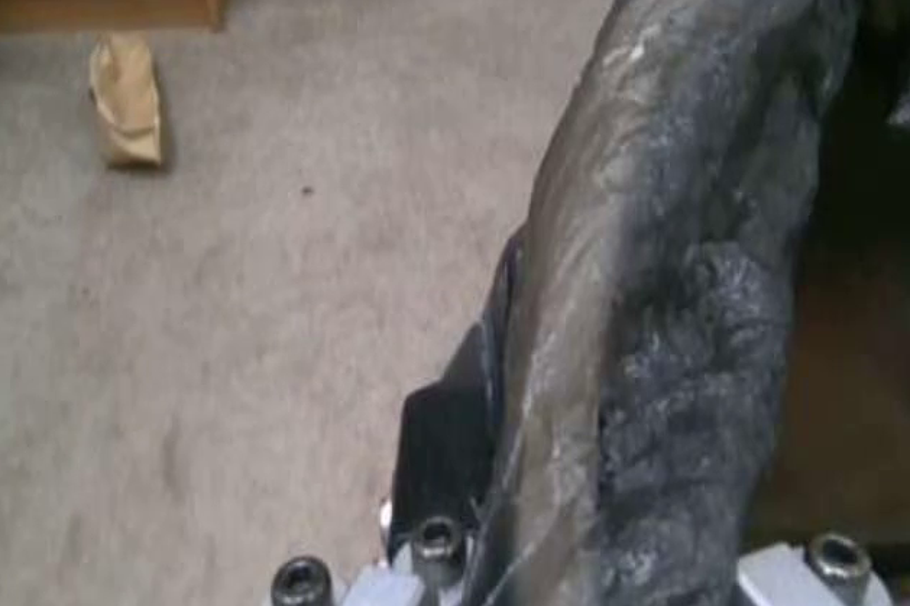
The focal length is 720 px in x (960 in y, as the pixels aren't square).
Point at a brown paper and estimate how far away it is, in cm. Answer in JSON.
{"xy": [120, 58], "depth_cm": 98.0}
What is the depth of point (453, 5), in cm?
125.6
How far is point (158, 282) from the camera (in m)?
0.813
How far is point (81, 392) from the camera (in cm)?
71.6
